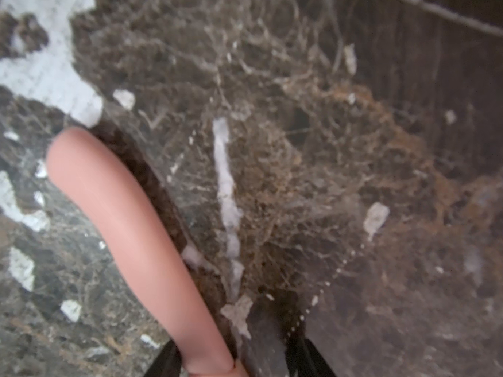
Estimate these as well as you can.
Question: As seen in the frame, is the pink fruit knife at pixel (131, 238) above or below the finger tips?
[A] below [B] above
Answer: B

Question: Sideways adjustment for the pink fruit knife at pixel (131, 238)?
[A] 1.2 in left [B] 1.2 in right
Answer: A

